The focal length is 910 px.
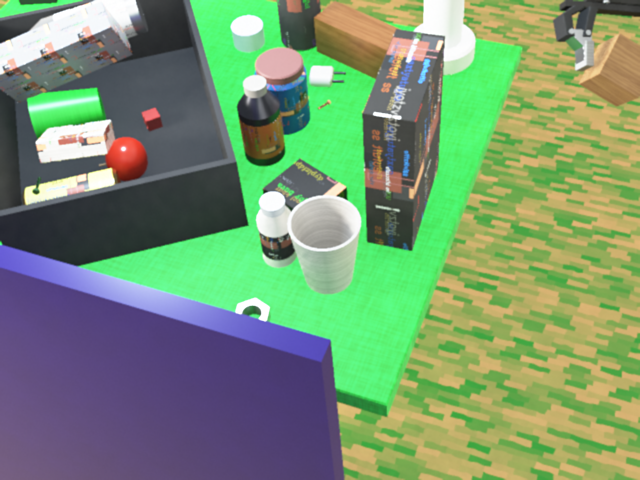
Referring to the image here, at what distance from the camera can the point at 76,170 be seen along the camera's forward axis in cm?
128.3

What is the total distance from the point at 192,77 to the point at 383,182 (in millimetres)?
458

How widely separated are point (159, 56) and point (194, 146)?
0.717ft

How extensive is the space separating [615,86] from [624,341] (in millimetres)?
1193

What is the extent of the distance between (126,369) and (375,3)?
2.05 m

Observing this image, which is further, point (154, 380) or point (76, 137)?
point (76, 137)

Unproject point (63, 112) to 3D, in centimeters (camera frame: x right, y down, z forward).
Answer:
(-35.8, -17.8, 127.2)

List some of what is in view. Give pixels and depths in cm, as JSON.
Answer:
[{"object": "jar", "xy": [287, 86], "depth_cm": 123.5}, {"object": "box", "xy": [402, 137], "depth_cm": 100.8}]

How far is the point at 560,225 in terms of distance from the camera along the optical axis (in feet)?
6.77

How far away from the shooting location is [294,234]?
1083 mm

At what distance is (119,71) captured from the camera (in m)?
1.42

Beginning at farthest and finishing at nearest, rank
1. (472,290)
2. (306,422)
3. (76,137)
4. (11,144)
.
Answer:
(472,290) → (11,144) → (76,137) → (306,422)

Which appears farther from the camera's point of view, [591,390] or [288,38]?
[591,390]

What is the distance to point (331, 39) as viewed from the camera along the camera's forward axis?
54.28 inches

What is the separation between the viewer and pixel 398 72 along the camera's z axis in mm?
1037

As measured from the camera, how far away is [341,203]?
1.09m

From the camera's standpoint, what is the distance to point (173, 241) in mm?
1186

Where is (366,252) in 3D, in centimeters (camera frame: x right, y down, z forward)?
(5.9, 1.6, 116.0)
